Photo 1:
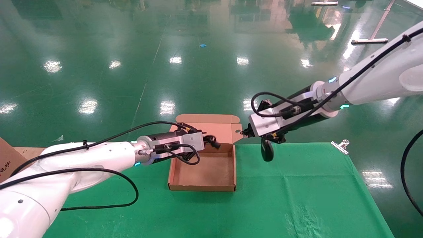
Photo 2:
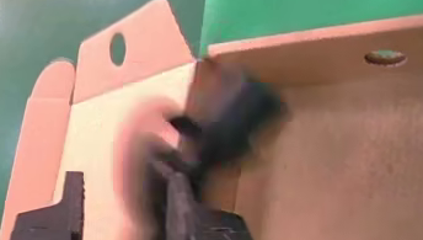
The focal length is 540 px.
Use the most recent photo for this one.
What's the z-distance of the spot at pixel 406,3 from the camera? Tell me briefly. 33.0 cm from the camera.
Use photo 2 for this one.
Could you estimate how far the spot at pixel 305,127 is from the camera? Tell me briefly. It's 33.2 cm away.
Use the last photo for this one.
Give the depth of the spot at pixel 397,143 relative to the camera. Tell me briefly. 30.1 cm, roughly.
